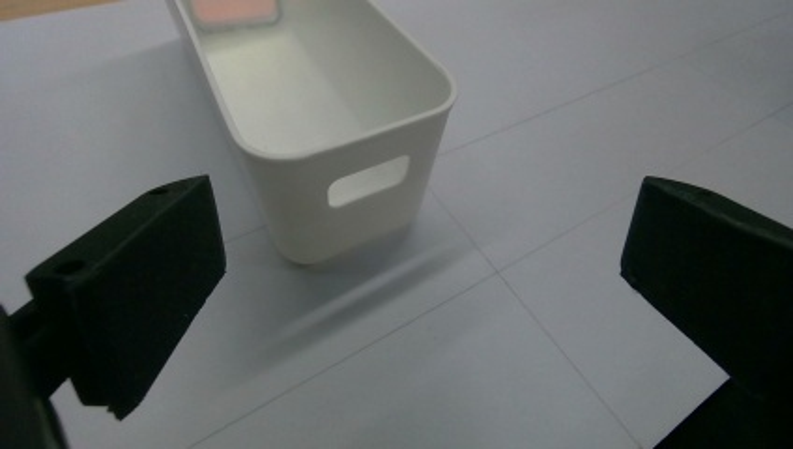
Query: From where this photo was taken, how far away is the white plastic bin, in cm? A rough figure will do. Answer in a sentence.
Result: In camera coordinates, the white plastic bin has a depth of 30 cm.
